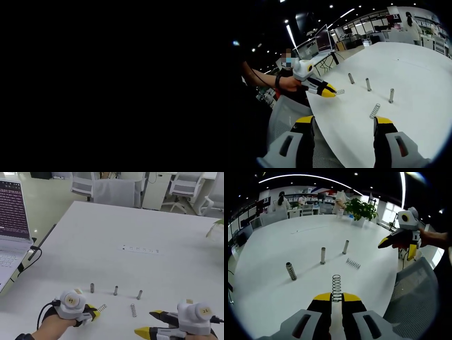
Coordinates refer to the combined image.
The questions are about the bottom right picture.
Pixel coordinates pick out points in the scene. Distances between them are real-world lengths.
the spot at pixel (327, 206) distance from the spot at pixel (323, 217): 1859 mm
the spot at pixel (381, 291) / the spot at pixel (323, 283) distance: 181 mm
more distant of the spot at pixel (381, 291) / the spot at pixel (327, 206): The spot at pixel (327, 206)
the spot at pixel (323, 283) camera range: 187 mm
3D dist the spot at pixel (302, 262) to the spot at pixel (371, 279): 234 mm
